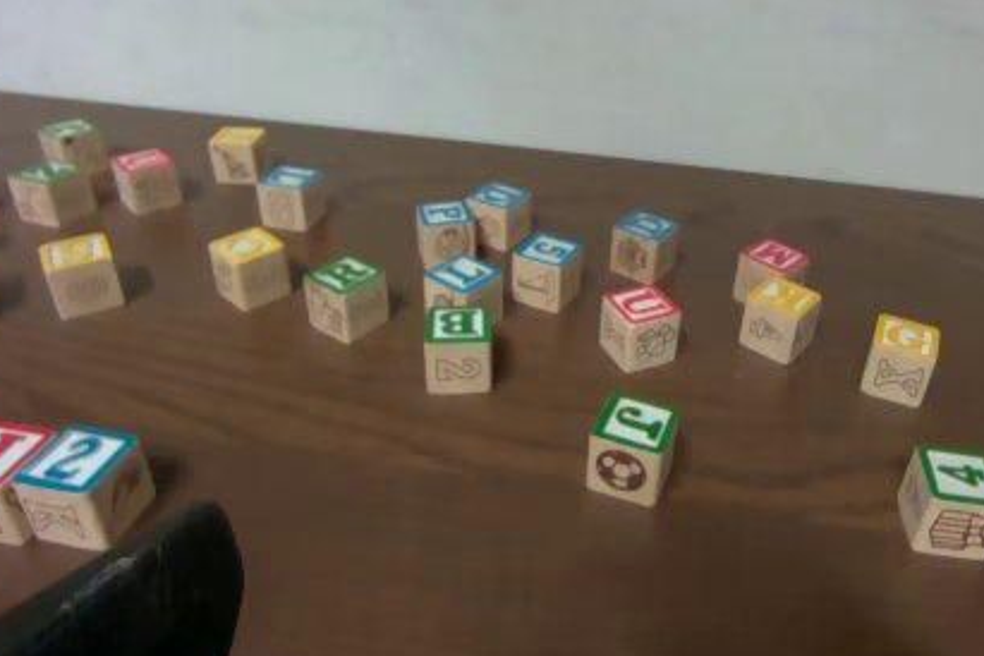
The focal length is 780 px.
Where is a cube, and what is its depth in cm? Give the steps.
Position in the image: (633, 436)
Edge pixels: (618, 499), (643, 401)
Size in the image = √((643 − 618)² + (499 − 401)²) = 101 px
Actual size ≈ 4.1 cm
Depth = focal length × actual size / size in the image = 780 × 4.1 / 101 = 31.7 cm
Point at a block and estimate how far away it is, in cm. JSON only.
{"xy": [84, 489], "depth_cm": 26.7}
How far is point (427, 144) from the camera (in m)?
0.622
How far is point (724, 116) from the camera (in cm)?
60.1
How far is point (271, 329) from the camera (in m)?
0.403
